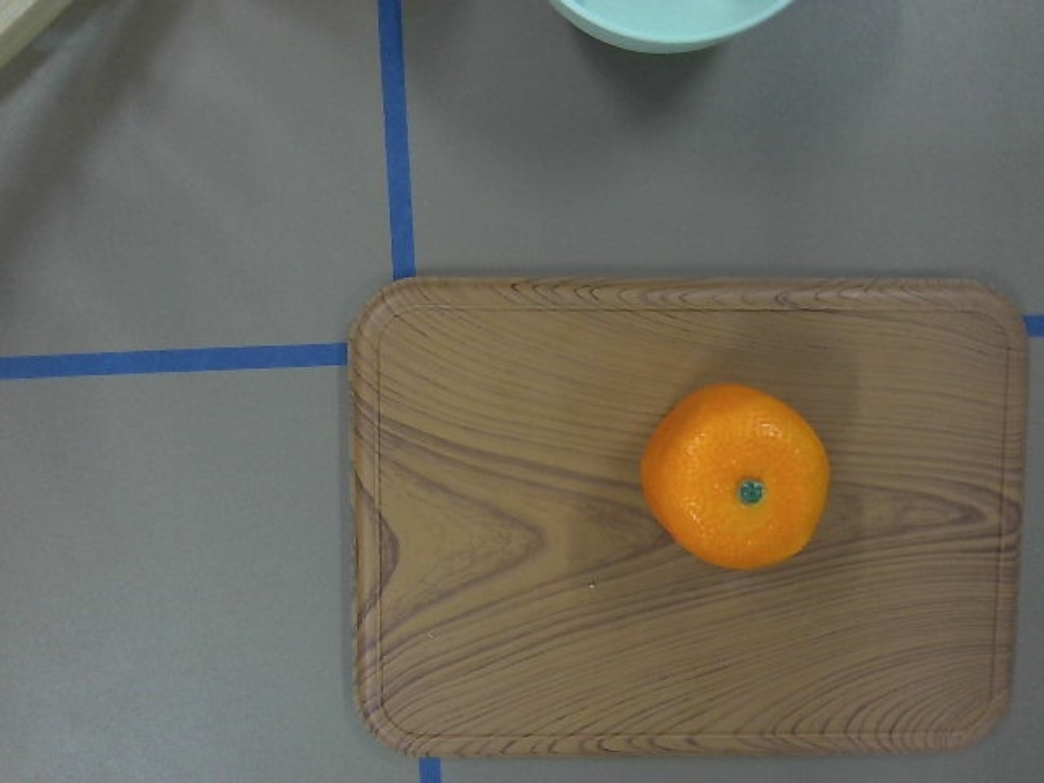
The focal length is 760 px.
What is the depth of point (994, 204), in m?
0.343
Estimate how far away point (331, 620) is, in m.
0.345
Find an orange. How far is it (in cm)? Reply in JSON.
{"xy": [734, 464], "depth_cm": 28.8}
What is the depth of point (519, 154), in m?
0.337
